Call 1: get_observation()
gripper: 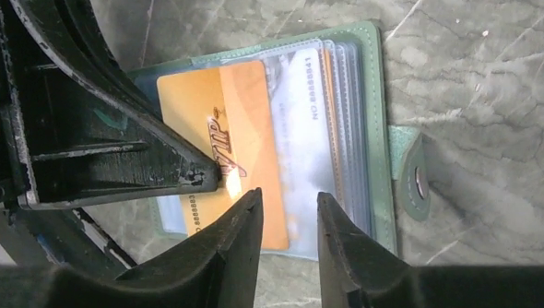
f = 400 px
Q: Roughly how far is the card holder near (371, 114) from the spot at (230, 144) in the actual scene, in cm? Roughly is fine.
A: 7
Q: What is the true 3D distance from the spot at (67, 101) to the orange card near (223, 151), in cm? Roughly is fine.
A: 7
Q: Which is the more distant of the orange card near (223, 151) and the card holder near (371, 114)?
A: orange card
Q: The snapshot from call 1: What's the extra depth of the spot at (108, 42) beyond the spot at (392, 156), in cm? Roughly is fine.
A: 11
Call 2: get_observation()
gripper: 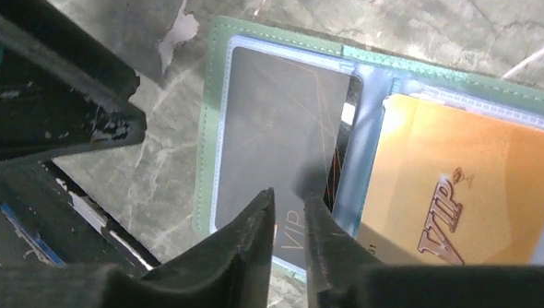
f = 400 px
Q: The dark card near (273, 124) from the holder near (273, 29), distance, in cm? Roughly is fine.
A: 4
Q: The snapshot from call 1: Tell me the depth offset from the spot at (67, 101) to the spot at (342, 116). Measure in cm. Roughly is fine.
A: -3
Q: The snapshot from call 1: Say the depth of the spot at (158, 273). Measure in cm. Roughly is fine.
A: 8
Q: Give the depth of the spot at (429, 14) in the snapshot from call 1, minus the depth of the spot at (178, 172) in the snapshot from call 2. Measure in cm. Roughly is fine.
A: -7
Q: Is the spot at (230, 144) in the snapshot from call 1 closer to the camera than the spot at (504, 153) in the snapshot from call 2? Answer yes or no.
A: no
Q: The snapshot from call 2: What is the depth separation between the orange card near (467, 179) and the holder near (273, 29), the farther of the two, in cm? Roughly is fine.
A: 3
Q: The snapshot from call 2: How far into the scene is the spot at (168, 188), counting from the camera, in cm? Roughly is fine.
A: 22
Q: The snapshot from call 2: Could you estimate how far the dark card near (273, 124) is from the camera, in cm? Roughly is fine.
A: 17
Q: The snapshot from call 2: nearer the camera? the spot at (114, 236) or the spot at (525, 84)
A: spot at (525, 84)
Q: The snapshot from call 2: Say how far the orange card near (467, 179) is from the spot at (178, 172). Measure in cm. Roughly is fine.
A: 14
